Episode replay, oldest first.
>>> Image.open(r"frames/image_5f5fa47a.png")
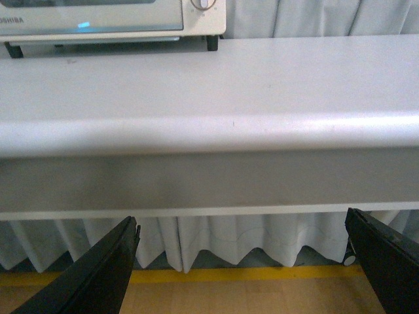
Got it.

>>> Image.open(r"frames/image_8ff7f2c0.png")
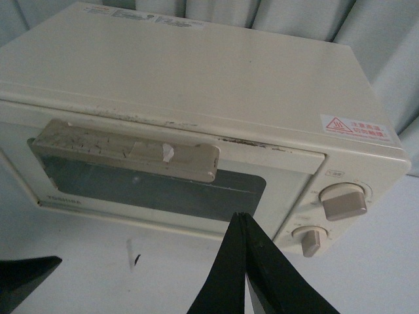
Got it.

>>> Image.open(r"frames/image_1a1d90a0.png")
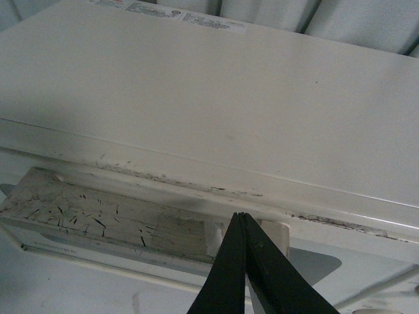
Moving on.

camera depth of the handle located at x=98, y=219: 12 centimetres
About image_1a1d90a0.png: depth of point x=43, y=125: 13 centimetres
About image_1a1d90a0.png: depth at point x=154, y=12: 25 centimetres
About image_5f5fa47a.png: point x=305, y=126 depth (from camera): 21 centimetres
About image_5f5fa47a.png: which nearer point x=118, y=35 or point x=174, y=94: point x=174, y=94
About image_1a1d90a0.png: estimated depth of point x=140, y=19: 23 centimetres
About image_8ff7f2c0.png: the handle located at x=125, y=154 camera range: 19 centimetres
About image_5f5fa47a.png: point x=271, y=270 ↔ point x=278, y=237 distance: 16 centimetres
